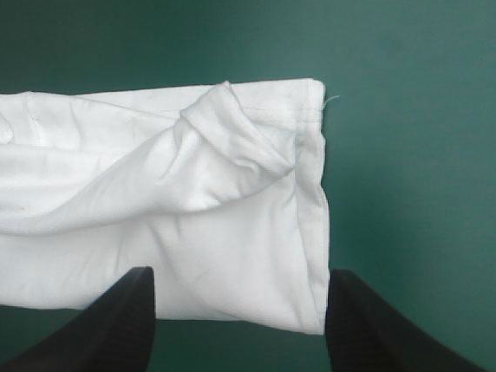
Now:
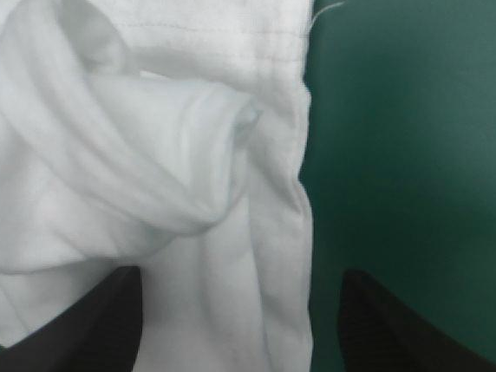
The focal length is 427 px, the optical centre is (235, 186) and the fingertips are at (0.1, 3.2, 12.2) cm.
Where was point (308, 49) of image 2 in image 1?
[322, 118]
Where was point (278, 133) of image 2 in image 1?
[308, 160]
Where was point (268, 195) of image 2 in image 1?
[302, 198]
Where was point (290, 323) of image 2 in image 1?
[317, 276]
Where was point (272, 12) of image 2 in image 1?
[304, 100]
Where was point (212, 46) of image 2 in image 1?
[273, 117]
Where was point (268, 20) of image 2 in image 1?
[302, 103]
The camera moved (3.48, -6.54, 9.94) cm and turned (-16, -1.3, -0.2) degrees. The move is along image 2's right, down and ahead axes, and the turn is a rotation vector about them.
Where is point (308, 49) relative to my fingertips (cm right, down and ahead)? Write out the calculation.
Same point in image 1: (322, 118)
Lens distortion: small
Without the rotation = (322, 118) rotated by (16, 1.3, 0.2) degrees = (341, -14)
Shift in y = -14 - 49 = -63 px
Pixels from centre = -14 - 186 = -200 px
Depth = (focal length * move down - pixels from centre * move ahead) / shift = (427 * (-6.54) - (-200) * 9.94) / (-63) = (-2792.58 - (-1988)) / (-63) = -804.58 / (-63) = 12.8 cm
Right of the camera = (x - centre x) * depth / focal length = (308 - 235) * 12.8 / 427 = 2.2 cm
Down from the camera = (y - centre y) * depth / focal length = (49 - 186) * 12.8 / 427 = -4.1 cm
Offset = (right, down, depth) - fingertips = (2.2, -4.1, 12.8) - (0.1, 3.2, 12.2) = (2.1, -7.3, 0.6) cm
Between the fingers? no
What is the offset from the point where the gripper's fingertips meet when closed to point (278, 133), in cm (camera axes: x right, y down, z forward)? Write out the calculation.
Same point in image 1: (308, 160)
Lens distortion: small
Without the rotation = (308, 160) rotated by (16, 1.3, 0.2) degrees = (323, 35)
Shift in y = 35 - 133 = -98 px
Pixels from centre = 35 - 186 = -151 px
Depth = (focal length * move down - pixels from centre * move ahead) / shift = (427 * (-6.54) - (-151) * 9.94) / (-98) = (-2792.58 - (-1500.94)) / (-98) = -1291.64 / (-98) = 13.2 cm
Right of the camera = (x - centre x) * depth / focal length = (278 - 235) * 13.2 / 427 = 1.3 cm
Down from the camera = (y - centre y) * depth / focal length = (133 - 186) * 13.2 / 427 = -1.6 cm
Offset = (right, down, depth) - fingertips = (1.3, -1.6, 13.2) - (0.1, 3.2, 12.2) = (1.2, -4.8, 1.0) cm
Between the fingers? no
